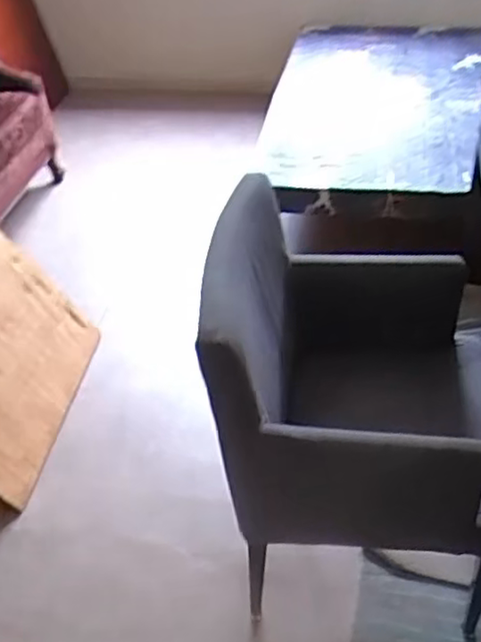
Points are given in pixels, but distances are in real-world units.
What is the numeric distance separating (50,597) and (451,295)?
3.761 ft

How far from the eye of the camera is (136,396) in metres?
2.198

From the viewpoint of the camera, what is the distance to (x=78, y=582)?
149.1 cm

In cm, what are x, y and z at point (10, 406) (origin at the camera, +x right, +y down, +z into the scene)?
(-63.1, 24.5, 184.0)

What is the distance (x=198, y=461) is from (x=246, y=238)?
33.18 inches

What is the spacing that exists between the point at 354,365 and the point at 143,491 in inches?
26.49

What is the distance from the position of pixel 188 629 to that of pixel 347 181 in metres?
1.556

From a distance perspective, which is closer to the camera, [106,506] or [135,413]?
[106,506]

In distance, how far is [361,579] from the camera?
147.2cm

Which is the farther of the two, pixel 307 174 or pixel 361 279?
pixel 307 174

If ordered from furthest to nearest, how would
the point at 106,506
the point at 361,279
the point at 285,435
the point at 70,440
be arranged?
1. the point at 70,440
2. the point at 106,506
3. the point at 361,279
4. the point at 285,435

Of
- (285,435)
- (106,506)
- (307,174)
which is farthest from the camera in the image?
(307,174)

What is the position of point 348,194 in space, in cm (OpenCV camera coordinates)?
(36.6, -40.4, 230.1)

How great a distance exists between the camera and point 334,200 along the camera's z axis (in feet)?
7.550

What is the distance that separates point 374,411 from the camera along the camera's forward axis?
4.859 feet

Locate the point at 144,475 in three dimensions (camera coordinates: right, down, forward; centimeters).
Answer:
(-26.5, 42.8, 177.9)

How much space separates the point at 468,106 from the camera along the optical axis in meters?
2.681

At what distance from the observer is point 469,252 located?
2.232 m

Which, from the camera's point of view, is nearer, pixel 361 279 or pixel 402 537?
pixel 402 537

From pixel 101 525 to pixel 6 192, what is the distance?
4.727 ft

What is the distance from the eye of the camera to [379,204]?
2.306m

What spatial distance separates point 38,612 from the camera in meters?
1.434

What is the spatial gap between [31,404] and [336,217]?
1159mm
